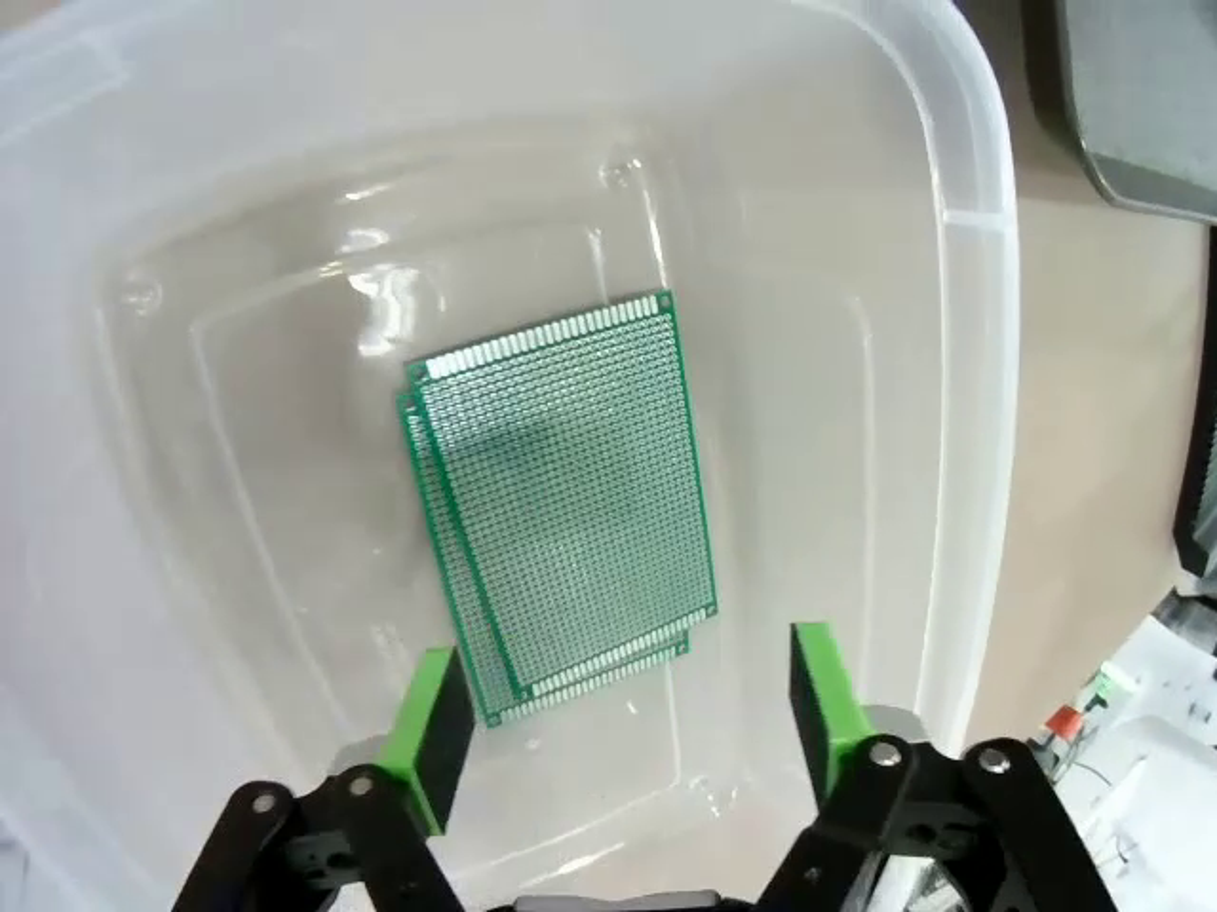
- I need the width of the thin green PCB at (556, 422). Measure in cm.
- 8.0 centimetres
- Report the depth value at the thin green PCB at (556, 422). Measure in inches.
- 7.8 inches
